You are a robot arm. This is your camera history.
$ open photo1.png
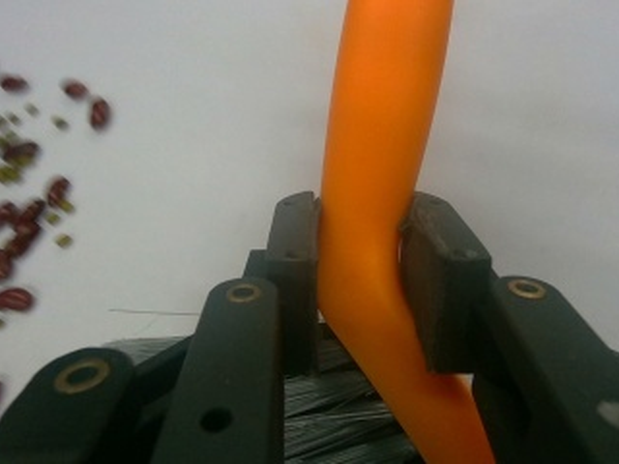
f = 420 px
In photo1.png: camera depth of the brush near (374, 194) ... 8.8 cm
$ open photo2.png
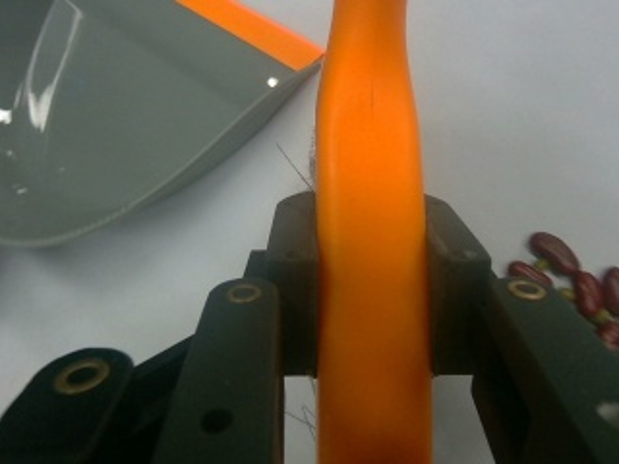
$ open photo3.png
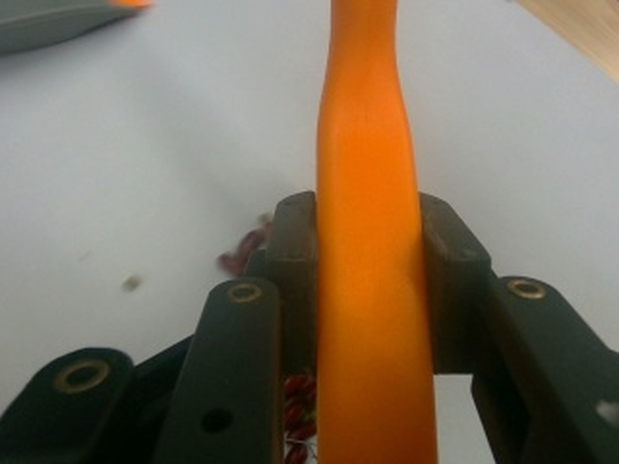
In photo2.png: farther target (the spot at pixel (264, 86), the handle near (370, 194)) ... the spot at pixel (264, 86)
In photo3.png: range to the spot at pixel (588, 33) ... 28.8 cm
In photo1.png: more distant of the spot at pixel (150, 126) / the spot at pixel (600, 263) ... the spot at pixel (150, 126)
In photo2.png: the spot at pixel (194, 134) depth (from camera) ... 19.3 cm
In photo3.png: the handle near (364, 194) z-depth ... 7.4 cm
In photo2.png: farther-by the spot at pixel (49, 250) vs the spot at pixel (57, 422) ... 15.8 cm
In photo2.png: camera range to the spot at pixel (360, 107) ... 7.2 cm
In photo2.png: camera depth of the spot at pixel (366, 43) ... 7.1 cm
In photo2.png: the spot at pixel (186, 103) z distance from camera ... 19.7 cm
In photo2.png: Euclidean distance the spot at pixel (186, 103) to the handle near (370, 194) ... 15.3 cm
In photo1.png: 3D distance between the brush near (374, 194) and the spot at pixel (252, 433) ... 5.5 cm
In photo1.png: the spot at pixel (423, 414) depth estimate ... 8.8 cm
